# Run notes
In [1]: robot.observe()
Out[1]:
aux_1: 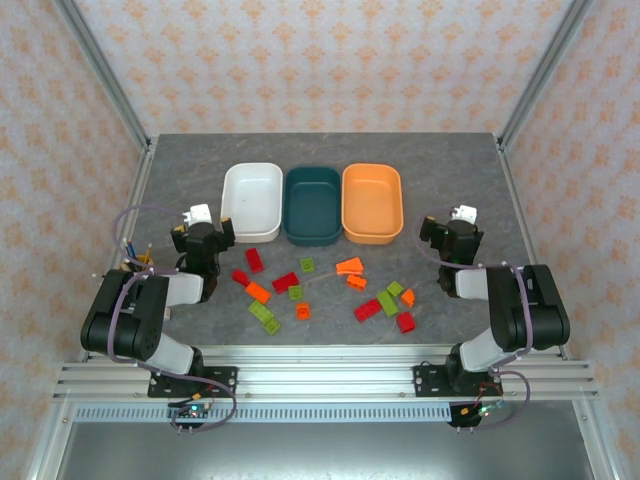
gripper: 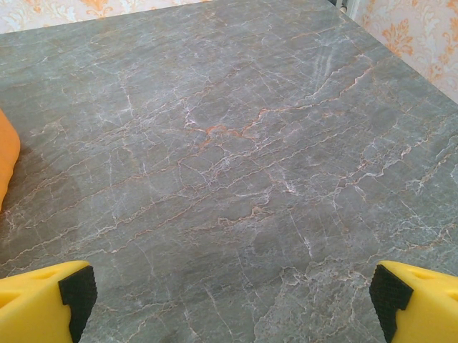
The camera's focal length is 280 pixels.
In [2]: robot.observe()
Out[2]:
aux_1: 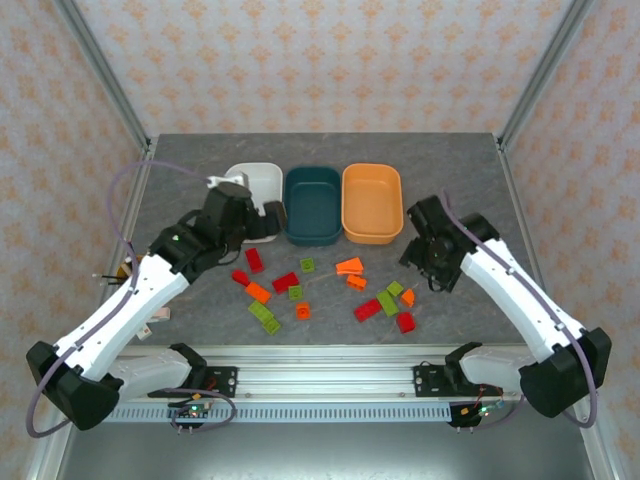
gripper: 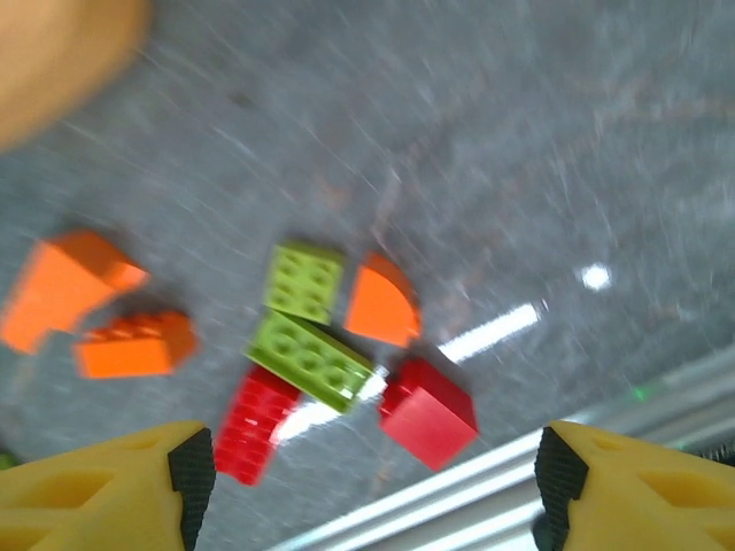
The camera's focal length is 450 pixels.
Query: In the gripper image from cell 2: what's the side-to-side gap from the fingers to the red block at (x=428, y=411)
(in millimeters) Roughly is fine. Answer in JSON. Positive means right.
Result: {"right_mm": 26}
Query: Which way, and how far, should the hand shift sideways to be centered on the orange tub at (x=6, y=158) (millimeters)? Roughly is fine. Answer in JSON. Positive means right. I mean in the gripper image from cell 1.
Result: {"right_mm": -163}
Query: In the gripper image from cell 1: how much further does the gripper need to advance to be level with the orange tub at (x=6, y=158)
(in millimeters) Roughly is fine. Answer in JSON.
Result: {"estimate_mm": 114}
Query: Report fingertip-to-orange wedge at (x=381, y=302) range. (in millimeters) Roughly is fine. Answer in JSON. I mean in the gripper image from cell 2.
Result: {"estimate_mm": 112}
